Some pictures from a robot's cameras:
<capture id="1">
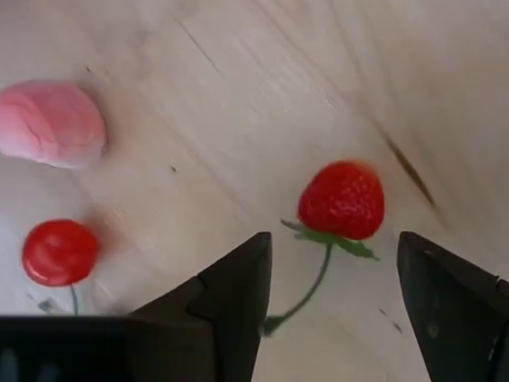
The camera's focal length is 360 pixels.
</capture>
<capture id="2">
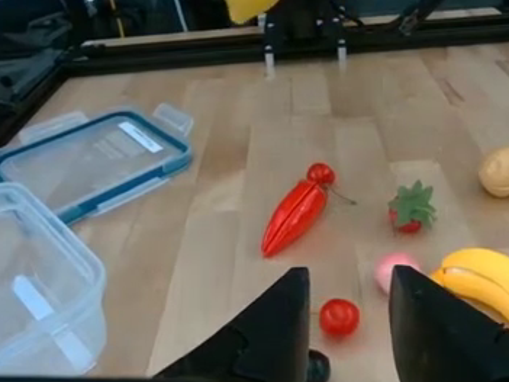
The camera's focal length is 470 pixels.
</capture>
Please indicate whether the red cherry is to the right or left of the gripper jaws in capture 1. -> left
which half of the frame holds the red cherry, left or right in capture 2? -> right
